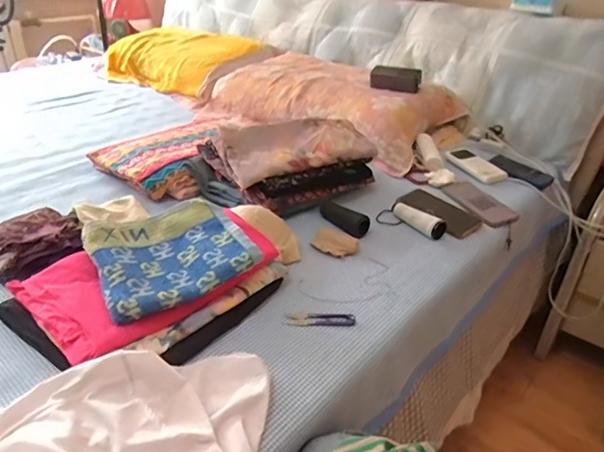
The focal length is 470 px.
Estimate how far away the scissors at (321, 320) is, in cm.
68.1
